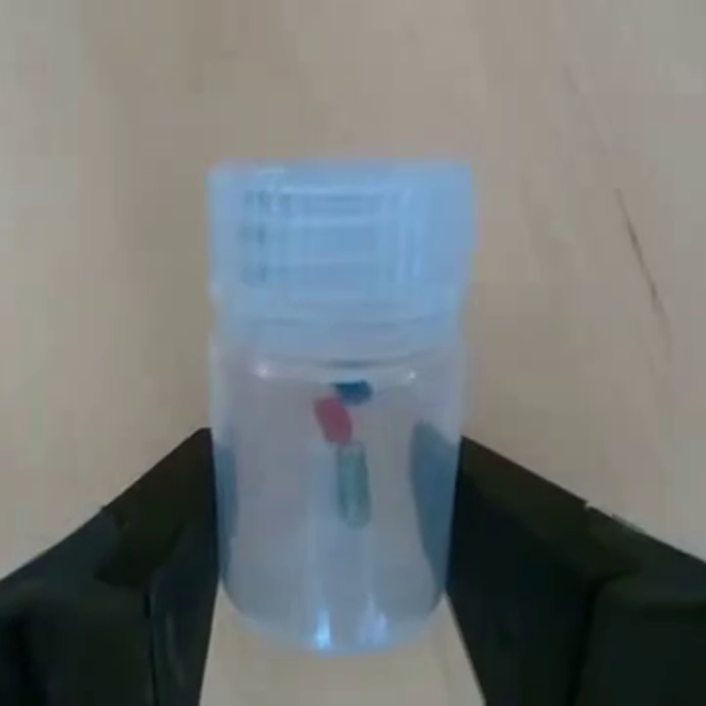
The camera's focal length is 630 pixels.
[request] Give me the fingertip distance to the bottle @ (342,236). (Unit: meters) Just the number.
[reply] 0.050
